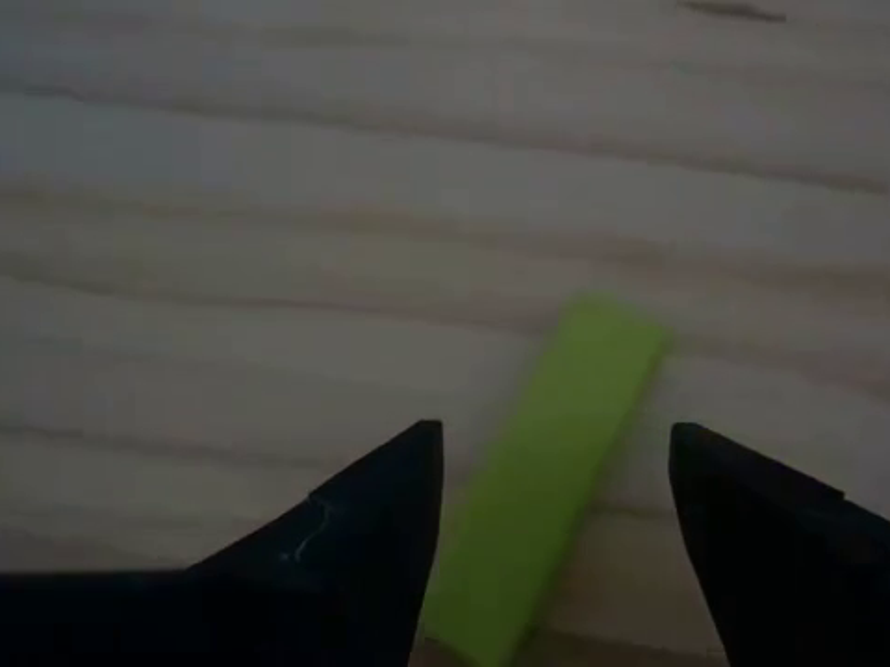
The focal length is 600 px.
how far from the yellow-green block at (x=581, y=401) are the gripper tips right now 1.9 centimeters
